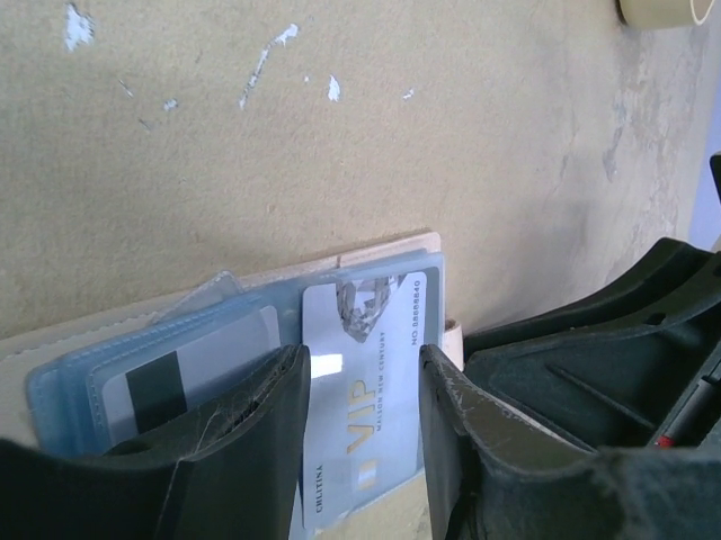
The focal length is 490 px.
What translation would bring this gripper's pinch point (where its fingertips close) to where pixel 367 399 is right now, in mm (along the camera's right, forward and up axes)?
(2, 25, -20)

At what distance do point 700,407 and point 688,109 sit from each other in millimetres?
430

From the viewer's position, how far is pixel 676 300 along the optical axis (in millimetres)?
189

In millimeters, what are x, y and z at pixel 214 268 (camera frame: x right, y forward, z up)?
(-39, 134, 0)

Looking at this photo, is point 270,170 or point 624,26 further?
point 624,26

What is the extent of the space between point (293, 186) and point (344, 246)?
2.7 centimetres

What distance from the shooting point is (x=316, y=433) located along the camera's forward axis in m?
0.16

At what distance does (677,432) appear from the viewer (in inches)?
7.30

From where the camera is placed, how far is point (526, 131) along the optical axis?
245mm

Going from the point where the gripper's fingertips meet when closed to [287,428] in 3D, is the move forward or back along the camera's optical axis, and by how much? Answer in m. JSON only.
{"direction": "back", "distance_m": 0.035}

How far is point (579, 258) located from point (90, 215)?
30.5 cm

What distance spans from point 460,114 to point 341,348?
0.11 meters

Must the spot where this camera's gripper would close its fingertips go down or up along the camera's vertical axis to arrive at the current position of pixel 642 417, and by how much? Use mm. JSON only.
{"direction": "down", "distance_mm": 35}

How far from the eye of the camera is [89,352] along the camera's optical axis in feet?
0.36

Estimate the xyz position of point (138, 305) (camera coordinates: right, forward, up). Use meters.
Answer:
(-0.054, 0.121, -0.009)

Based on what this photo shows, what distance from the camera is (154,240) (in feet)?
0.40

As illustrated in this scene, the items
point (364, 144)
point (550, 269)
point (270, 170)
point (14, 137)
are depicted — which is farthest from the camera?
point (550, 269)

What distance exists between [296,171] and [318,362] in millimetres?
60

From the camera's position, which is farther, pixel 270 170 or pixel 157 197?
pixel 270 170

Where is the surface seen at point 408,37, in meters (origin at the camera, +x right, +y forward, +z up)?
(0.017, 0.172, 0.083)

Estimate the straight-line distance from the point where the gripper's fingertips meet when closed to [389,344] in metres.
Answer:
0.03

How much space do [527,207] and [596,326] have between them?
0.272 ft

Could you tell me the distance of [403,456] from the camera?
0.19 m

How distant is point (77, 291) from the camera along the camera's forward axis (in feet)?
0.36

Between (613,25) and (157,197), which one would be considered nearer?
(157,197)

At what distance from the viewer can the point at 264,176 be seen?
0.14 m

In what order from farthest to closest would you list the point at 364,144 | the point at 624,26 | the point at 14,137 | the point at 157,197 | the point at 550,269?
1. the point at 624,26
2. the point at 550,269
3. the point at 364,144
4. the point at 157,197
5. the point at 14,137
